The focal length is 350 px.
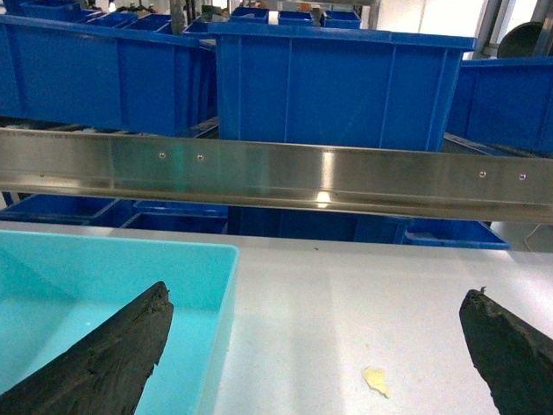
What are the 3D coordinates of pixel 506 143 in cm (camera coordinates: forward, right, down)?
(72.4, 47.9, -13.4)

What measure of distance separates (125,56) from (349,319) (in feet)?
1.852

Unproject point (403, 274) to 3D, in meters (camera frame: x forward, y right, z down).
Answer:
(0.535, 0.196, 0.103)

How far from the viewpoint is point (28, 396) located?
2.39 inches

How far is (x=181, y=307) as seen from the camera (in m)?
0.451

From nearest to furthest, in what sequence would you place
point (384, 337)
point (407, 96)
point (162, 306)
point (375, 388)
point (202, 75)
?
point (162, 306) → point (375, 388) → point (384, 337) → point (407, 96) → point (202, 75)

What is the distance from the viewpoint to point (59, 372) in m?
0.066

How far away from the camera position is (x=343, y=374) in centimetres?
37.5

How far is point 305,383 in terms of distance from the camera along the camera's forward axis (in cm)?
36.4

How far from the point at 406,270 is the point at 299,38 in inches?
14.62

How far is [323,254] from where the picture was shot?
1.887 feet

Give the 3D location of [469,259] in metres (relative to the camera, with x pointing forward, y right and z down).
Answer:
(0.583, 0.325, 0.087)

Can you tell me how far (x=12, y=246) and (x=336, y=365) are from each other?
40.6 cm

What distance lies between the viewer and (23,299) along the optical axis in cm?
45.4

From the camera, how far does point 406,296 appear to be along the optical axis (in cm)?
49.2

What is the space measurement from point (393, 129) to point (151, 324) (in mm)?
486

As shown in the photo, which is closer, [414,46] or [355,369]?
[355,369]

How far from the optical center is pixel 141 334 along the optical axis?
0.268 ft

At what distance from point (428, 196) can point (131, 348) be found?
1.696 feet

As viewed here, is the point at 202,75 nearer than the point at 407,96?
No

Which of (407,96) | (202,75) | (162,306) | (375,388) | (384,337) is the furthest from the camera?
(202,75)

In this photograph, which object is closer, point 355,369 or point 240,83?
point 355,369

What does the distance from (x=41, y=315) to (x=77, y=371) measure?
0.455 m
